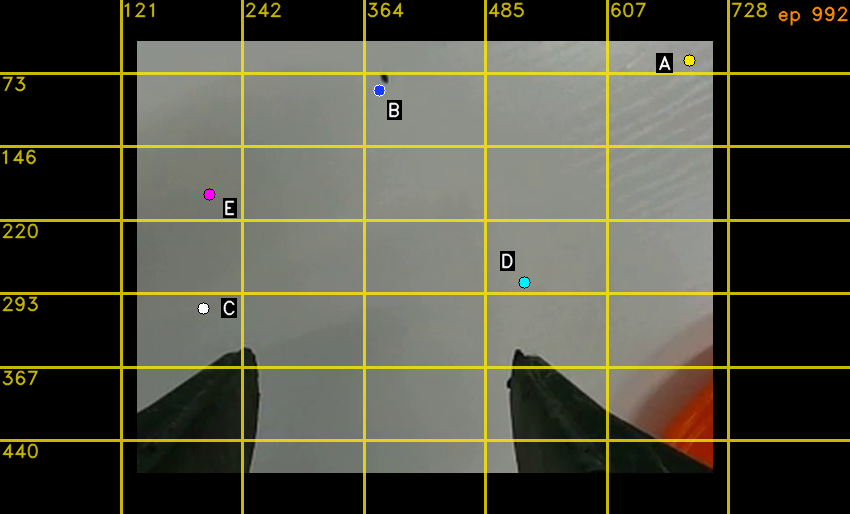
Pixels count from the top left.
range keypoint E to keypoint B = 6.2 centimetres
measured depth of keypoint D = 23.3 centimetres
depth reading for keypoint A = 21.6 centimetres
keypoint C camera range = 23.7 centimetres
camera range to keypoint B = 21.9 centimetres
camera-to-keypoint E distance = 22.8 centimetres
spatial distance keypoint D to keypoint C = 10.4 centimetres
